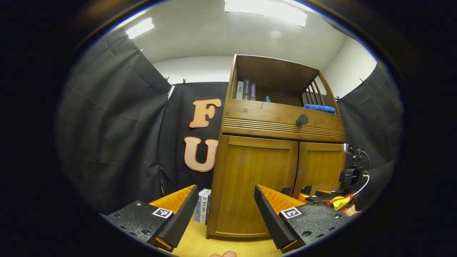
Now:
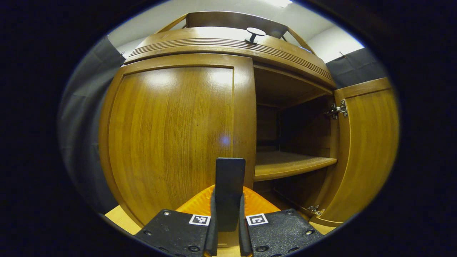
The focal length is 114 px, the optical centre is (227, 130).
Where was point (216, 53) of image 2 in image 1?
[281, 138]
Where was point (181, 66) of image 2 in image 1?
[266, 148]
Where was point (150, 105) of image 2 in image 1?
[253, 167]
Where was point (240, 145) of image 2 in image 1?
[287, 183]
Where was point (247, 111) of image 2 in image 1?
[291, 170]
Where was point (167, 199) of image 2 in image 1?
[252, 206]
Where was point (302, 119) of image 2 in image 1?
hidden
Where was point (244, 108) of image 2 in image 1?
[291, 169]
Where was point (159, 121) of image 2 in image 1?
[257, 175]
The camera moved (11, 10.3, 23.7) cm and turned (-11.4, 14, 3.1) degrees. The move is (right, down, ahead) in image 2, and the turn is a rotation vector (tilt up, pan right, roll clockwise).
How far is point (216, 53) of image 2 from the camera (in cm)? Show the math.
In image 1: (281, 138)
Lens distortion: too large to triangulate
Depth ~ 15.6 cm
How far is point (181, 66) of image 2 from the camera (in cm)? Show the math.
In image 1: (266, 148)
Lens distortion: too large to triangulate
Depth ~ 14.5 cm
